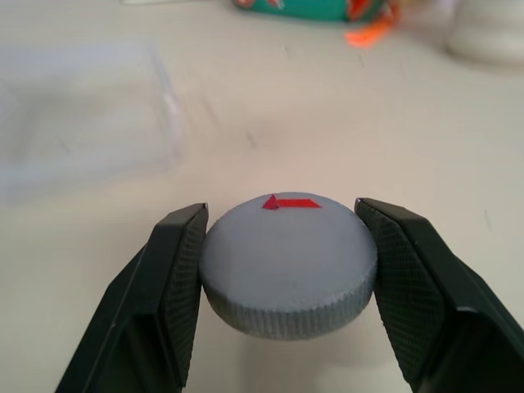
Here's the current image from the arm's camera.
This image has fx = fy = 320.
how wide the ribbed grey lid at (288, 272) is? approx. 4.4 centimeters
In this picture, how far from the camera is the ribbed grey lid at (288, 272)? approx. 7.5 centimeters
